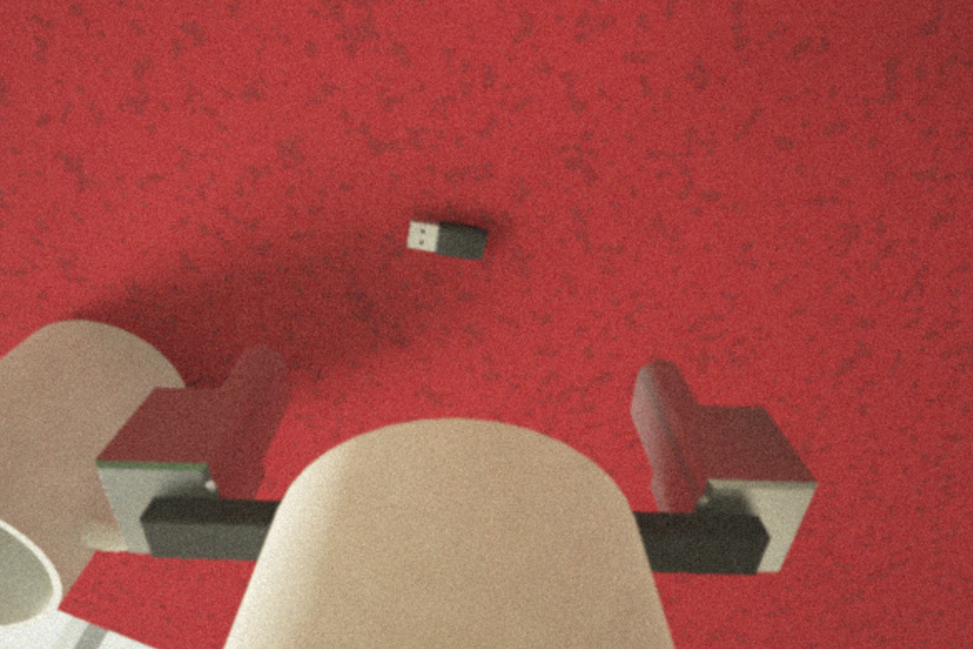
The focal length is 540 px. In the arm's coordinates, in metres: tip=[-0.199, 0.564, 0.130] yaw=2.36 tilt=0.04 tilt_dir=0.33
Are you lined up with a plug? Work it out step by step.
Plug: pixel (448, 238)
Where the gripper would land: (470, 246)
Offset right in the picture ≈ -0.010 m
Offset up in the picture ≈ 0.003 m
Picture right, in the arm's axes = (cos(yaw), sin(yaw)) = (cos(2.36), sin(2.36)) = (-0.710, 0.704)
Picture up, in the arm's axes = (-sin(yaw), cos(yaw)) = (-0.704, -0.710)
Move = offset right × picture right + offset up × picture up = -0.010 × (-0.710, 0.704) + 0.003 × (-0.704, -0.710) = (0.005, -0.009) m
New position = tip + move = (-0.199, 0.564) + (0.005, -0.009) = (-0.194, 0.555) m
Length of the move = √(0.005² + (-0.009)²) = 0.010 m
Lined up (within 0.02 m)? 0.010 < 0.02, so yes
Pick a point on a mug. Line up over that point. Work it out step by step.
Mug: pixel (35, 470)
Where the gripper would land: (470, 246)
Offset right in the picture ≈ -0.157 m
Offset up in the picture ≈ -0.068 m
Picture right, in the arm's axes = (cos(yaw), sin(yaw)) = (cos(2.36), sin(2.36)) = (-0.710, 0.704)
Picture up, in the arm's axes = (-sin(yaw), cos(yaw)) = (-0.704, -0.710)
Move = offset right × picture right + offset up × picture up = -0.157 × (-0.710, 0.704) + (-0.068) × (-0.704, -0.710) = (0.159, -0.062) m
New position = tip + move = (-0.199, 0.564) + (0.159, -0.062) = (-0.040, 0.502) m
Length of the move = √(0.159² + (-0.062)²) = 0.171 m
Lined up to begin with (within 0.02 m)? 0.171 ≥ 0.02, so no
